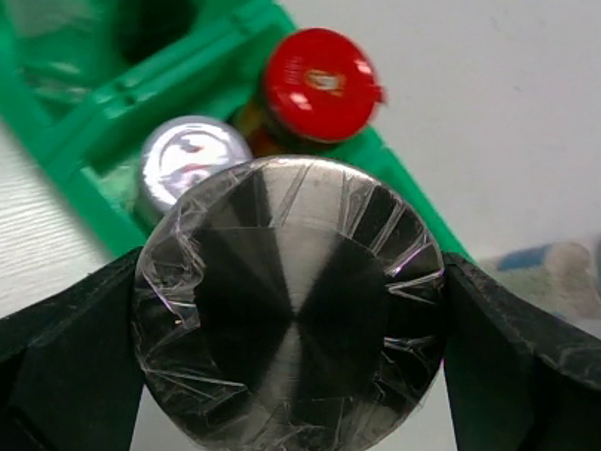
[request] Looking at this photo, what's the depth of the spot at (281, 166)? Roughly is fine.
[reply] The camera is 13 centimeters from the spot at (281, 166).
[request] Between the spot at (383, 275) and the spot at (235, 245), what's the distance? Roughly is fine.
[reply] Roughly 3 centimeters.
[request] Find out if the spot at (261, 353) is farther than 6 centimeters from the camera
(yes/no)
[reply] yes
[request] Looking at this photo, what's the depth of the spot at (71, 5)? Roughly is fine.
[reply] The spot at (71, 5) sits about 32 centimeters away.
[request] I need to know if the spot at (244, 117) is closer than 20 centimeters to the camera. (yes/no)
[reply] no
